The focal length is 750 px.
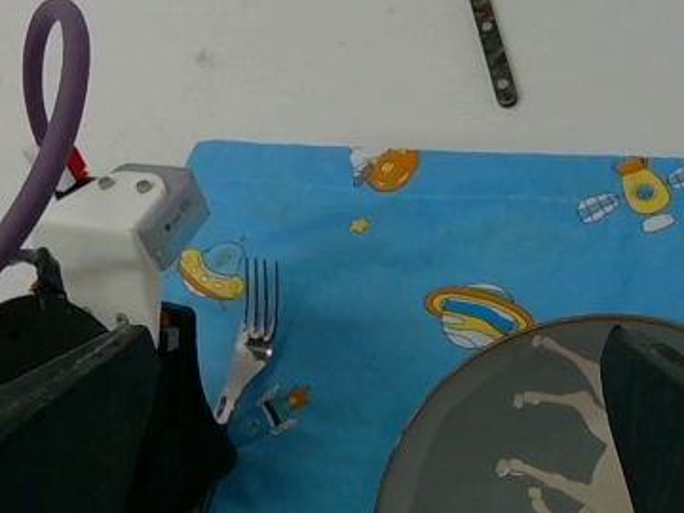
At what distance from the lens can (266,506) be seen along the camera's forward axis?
0.392m

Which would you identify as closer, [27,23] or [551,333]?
[551,333]

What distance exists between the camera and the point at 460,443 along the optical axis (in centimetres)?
35.6

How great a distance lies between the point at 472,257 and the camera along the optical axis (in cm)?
40.4

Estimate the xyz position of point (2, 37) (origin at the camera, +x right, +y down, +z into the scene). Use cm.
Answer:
(-28.4, -18.4, 63.1)

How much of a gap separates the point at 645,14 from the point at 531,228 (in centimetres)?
15.1

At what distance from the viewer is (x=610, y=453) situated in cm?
33.7

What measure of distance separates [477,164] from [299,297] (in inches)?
5.03

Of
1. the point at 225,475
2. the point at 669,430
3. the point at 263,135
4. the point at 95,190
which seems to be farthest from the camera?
the point at 263,135

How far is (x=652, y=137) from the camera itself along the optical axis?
396mm

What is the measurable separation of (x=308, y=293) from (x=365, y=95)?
13.5 cm

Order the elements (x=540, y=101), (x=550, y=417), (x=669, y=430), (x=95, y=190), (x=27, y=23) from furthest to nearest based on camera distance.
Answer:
(x=27, y=23)
(x=540, y=101)
(x=550, y=417)
(x=95, y=190)
(x=669, y=430)

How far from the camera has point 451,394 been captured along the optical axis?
362 millimetres

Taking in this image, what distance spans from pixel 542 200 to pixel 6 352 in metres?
0.288

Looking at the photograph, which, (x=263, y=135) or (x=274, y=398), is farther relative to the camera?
(x=263, y=135)

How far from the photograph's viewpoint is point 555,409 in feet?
1.151

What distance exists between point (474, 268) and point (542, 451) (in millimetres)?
103

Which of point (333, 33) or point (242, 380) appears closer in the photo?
point (242, 380)

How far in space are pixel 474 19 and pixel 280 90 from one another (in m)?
0.135

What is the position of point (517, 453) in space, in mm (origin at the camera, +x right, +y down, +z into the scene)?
(83, 92, 350)

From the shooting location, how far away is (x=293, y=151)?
47.6 centimetres

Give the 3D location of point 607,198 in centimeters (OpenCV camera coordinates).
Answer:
(14.0, -3.1, 38.9)

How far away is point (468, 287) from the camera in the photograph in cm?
39.9
